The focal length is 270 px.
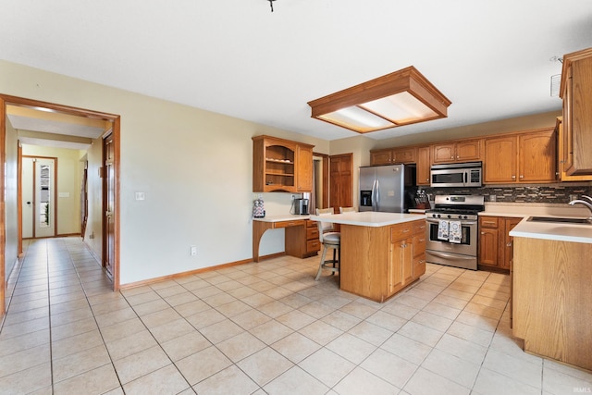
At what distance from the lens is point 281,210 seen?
5.05m

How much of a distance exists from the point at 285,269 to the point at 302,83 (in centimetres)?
263

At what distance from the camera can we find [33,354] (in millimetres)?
1915

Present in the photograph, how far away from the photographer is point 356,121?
412 cm

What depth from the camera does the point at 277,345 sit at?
79.8 inches

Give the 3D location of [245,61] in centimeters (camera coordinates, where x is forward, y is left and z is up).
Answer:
(252, 48, 129)

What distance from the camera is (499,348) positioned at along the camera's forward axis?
6.59 ft

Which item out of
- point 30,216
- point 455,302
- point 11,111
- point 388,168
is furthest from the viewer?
point 30,216

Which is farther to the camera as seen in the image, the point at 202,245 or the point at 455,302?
the point at 202,245

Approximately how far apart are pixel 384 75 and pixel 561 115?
3.20m

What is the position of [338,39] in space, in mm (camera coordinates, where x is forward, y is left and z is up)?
(2156, -342, 1286)

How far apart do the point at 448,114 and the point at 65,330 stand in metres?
5.24

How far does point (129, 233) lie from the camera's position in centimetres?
324

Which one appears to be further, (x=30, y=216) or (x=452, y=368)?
(x=30, y=216)

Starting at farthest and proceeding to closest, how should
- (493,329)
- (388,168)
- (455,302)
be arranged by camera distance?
1. (388,168)
2. (455,302)
3. (493,329)

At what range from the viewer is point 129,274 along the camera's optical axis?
3.24 m

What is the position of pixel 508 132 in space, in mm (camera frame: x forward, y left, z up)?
(4105, -3286, 1002)

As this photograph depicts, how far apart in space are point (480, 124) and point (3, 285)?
22.0ft

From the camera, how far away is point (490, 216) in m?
3.98

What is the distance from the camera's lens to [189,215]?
3762mm

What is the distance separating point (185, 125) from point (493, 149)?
15.5ft

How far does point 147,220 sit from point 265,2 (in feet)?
9.32

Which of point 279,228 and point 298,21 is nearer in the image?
point 298,21
